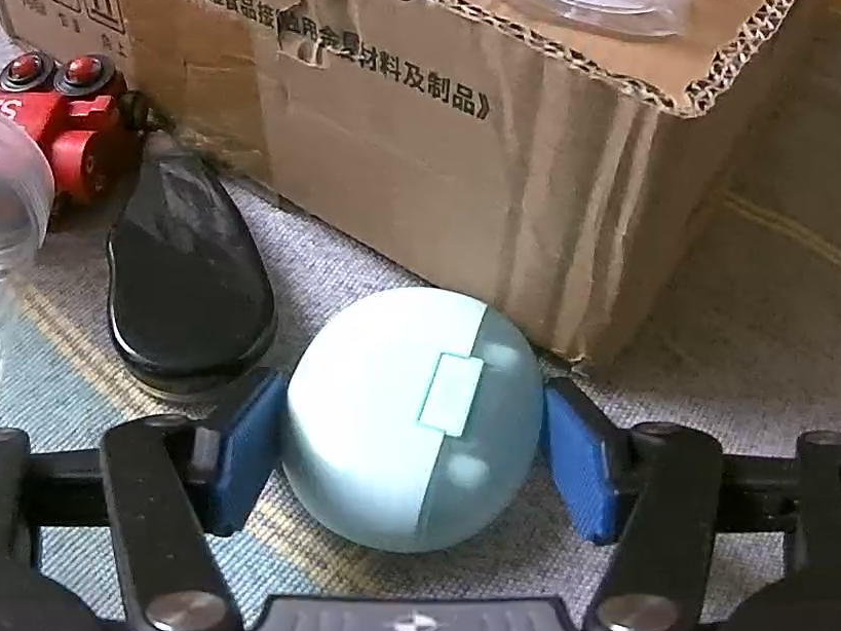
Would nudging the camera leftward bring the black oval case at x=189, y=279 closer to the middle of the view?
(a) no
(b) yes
b
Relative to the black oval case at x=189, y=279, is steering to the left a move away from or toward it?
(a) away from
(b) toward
b
